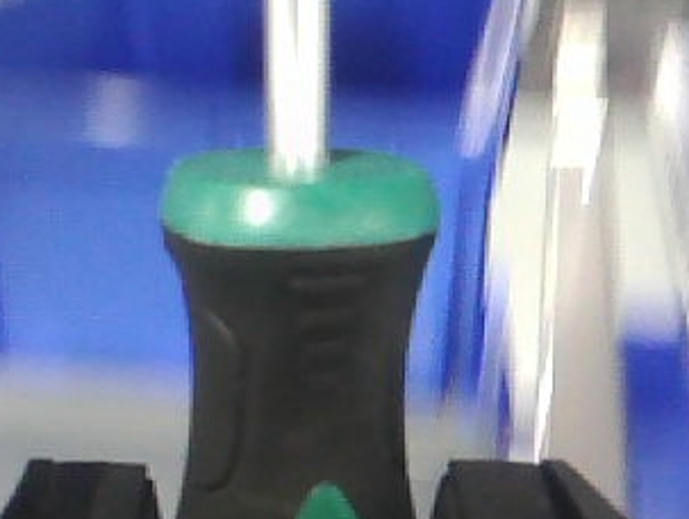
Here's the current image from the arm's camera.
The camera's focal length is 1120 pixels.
> Which is nearer in depth, the spot at pixel (242, 426) or the spot at pixel (26, 233)?
The spot at pixel (242, 426), it seems.
> If I'm looking through this camera, how far away is the spot at pixel (187, 169), in mm?
Roughly 102mm from the viewpoint.
> Are the camera and the spot at pixel (428, 335) separated by more than 700mm?
No
> How far is the spot at pixel (258, 440) from where the picture was taken, in mm?
It's 101mm away.
